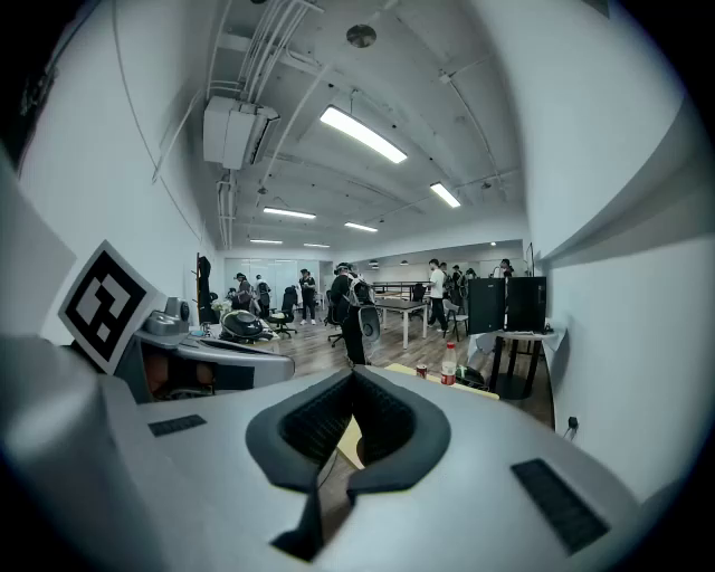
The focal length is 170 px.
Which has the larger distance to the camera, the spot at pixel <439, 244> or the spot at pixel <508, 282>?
The spot at pixel <439, 244>.

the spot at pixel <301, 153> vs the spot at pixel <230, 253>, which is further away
The spot at pixel <230, 253>.

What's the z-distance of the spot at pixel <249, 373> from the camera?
~0.12 m.

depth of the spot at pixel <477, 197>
~3.31 m.

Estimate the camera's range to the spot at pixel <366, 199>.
~4.36 m.

